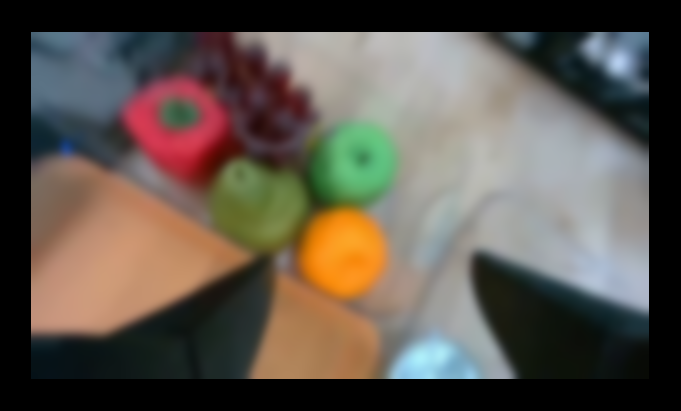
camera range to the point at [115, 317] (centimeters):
23.1
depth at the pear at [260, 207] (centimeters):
21.0
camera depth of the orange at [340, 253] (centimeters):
22.1
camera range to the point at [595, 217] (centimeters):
40.3
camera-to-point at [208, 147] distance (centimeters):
20.4
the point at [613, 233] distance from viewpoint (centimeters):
40.6
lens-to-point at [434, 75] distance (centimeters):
38.3
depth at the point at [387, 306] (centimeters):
29.3
